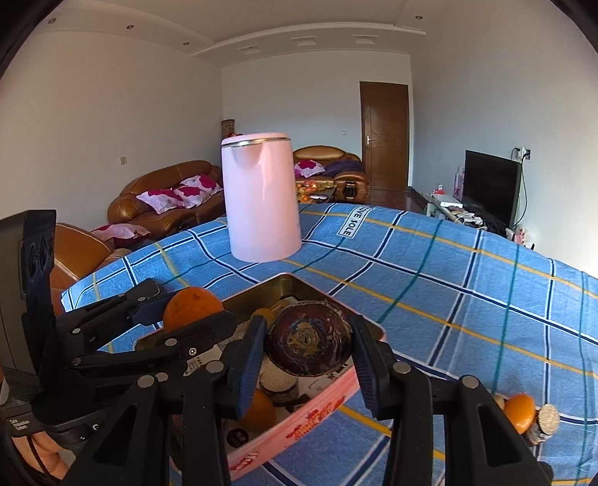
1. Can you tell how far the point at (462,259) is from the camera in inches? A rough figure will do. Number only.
12
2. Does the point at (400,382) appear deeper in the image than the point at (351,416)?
Nope
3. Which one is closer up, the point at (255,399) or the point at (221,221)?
point at (255,399)
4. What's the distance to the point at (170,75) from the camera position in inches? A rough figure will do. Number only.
99
